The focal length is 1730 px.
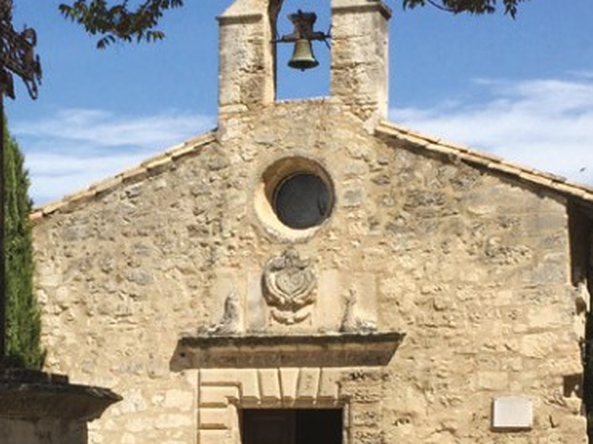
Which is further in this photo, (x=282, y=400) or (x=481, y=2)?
(x=282, y=400)

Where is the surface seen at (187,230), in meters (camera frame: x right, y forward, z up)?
(-1.13, 18.09, -0.09)

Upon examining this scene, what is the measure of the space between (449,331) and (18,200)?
4.65 metres

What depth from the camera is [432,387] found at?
17358mm

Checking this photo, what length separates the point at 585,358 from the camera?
59.2ft

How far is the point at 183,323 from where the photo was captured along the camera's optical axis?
17.9 meters

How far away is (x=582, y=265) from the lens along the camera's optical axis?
18272mm

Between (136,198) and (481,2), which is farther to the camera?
(136,198)

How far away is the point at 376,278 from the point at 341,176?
1.12 metres

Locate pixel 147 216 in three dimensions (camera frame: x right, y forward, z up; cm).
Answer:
(-156, 1823, 6)

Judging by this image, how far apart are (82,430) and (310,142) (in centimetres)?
1039

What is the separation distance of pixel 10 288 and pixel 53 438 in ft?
34.2

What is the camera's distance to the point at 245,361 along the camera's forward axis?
58.3 feet

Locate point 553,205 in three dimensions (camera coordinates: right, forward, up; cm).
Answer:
(252, 1746, 16)

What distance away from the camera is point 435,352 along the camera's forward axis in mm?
17414

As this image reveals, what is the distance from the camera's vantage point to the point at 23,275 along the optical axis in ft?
58.9

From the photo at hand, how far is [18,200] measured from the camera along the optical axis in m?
18.0

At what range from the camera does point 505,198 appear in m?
17.5

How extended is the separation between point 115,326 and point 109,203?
1.33 metres

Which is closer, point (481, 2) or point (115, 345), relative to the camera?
point (481, 2)

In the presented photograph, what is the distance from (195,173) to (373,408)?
3074mm
